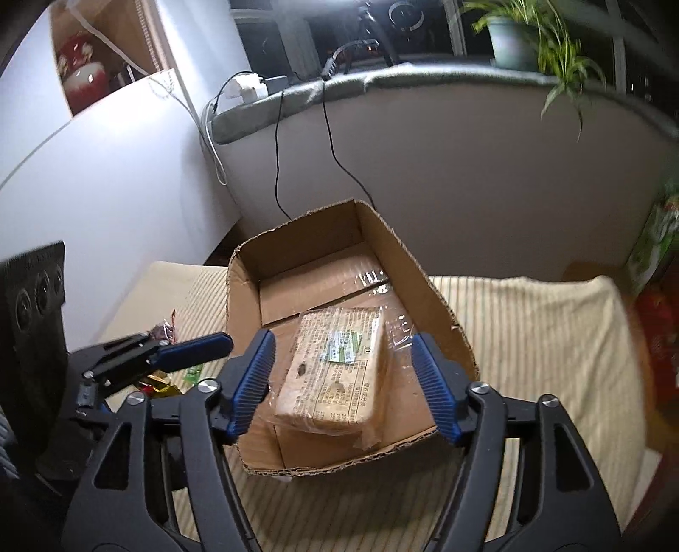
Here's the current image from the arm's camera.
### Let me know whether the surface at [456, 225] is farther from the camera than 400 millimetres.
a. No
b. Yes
b. Yes

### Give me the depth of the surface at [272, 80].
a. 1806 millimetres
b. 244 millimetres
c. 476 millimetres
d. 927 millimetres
c. 476 millimetres

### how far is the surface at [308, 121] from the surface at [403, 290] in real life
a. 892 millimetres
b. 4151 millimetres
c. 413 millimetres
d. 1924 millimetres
c. 413 millimetres

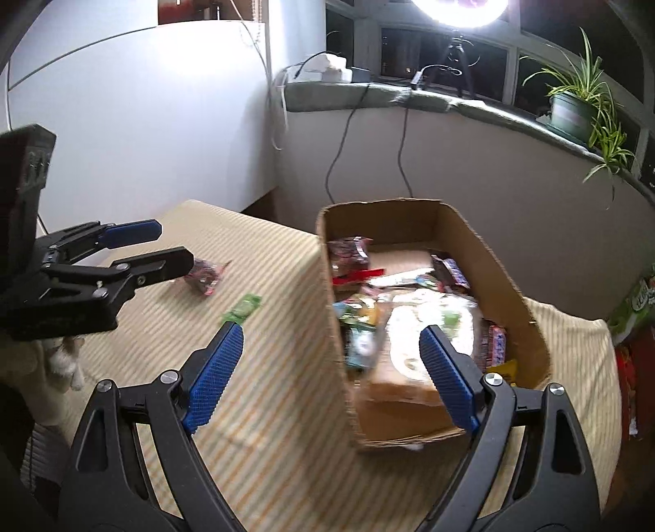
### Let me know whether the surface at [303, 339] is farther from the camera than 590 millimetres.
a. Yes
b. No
b. No

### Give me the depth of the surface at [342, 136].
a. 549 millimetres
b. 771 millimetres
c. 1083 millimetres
a. 549 millimetres

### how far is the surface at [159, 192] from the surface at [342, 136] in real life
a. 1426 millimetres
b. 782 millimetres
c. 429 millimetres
c. 429 millimetres

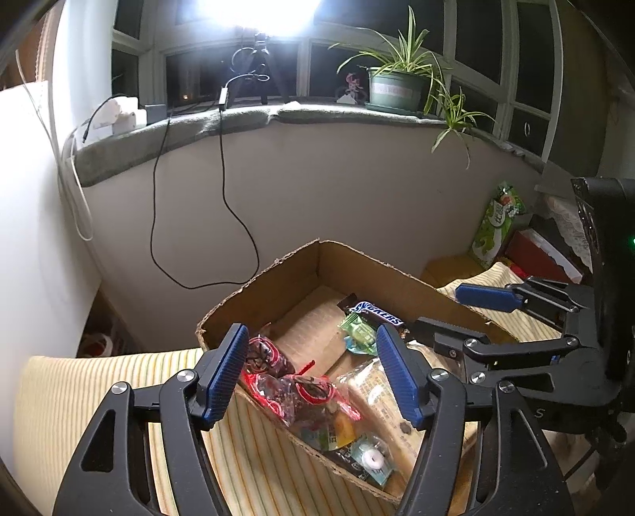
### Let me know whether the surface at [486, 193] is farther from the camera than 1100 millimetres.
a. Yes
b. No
b. No

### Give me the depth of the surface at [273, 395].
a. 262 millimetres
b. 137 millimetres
b. 137 millimetres

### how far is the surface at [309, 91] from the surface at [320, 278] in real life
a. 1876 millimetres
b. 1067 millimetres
b. 1067 millimetres

